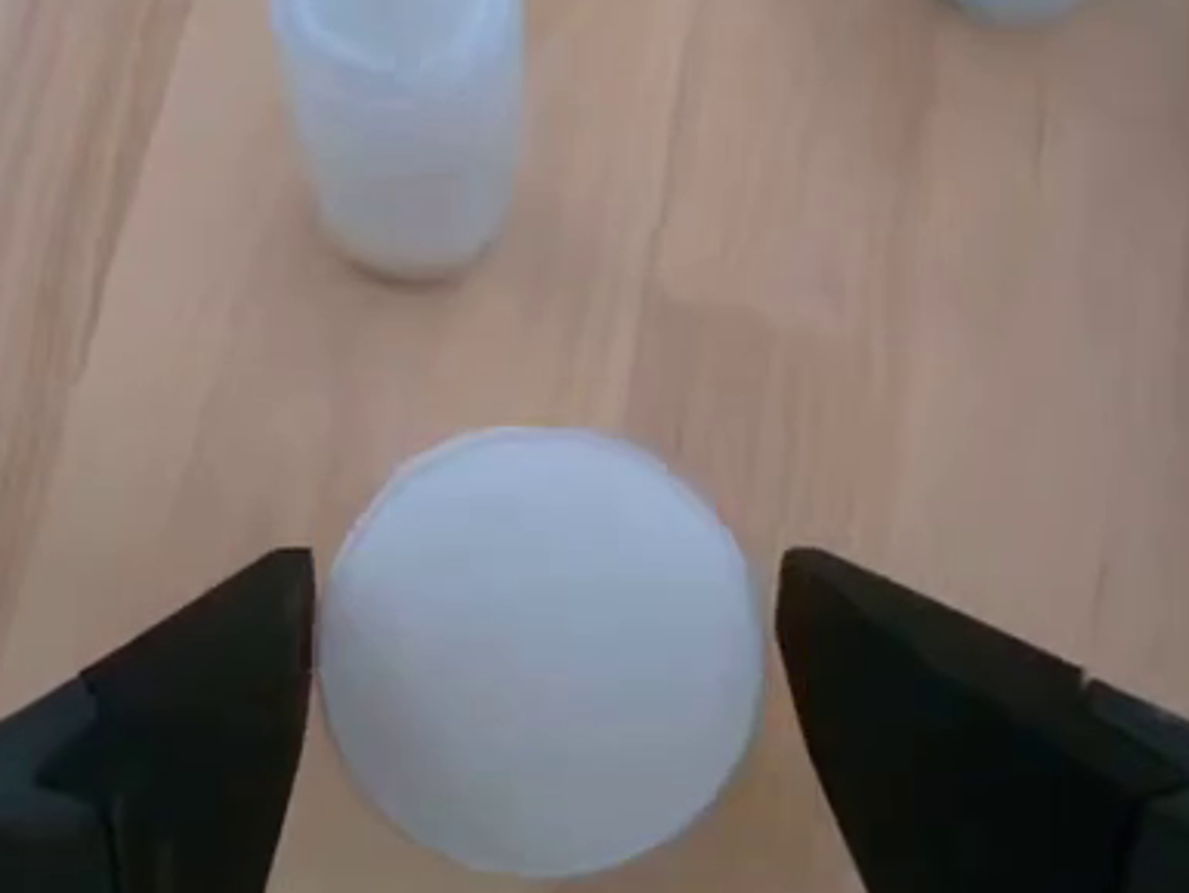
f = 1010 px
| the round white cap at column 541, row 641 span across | 4.3 cm. |
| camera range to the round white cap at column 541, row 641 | 9.5 cm. |
